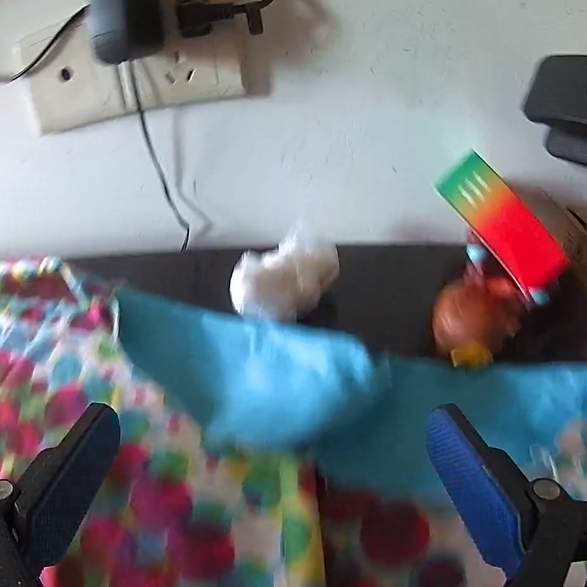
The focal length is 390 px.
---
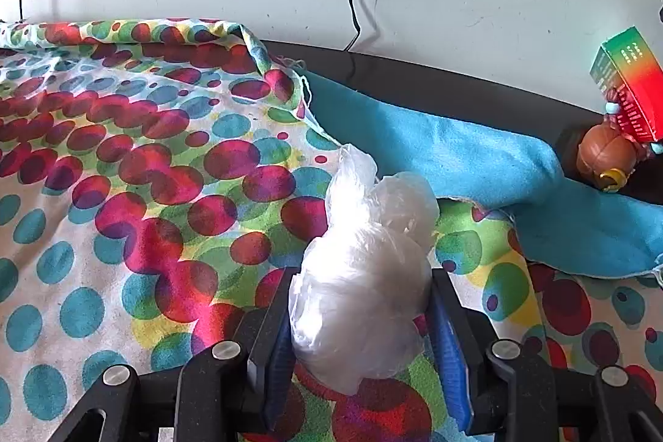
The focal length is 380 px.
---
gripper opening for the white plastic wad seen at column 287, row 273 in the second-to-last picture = 4.2 cm
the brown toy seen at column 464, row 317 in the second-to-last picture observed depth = 18.0 cm
